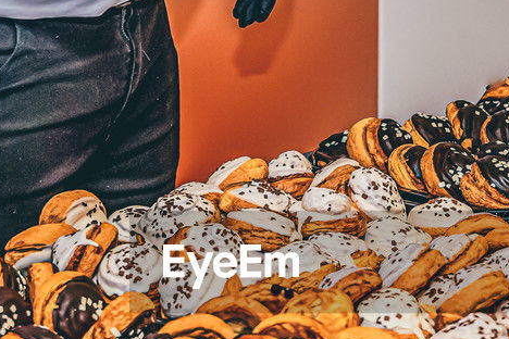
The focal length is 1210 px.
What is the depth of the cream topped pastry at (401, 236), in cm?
150.2
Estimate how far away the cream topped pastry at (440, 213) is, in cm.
160.5
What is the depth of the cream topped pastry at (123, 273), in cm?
134.5
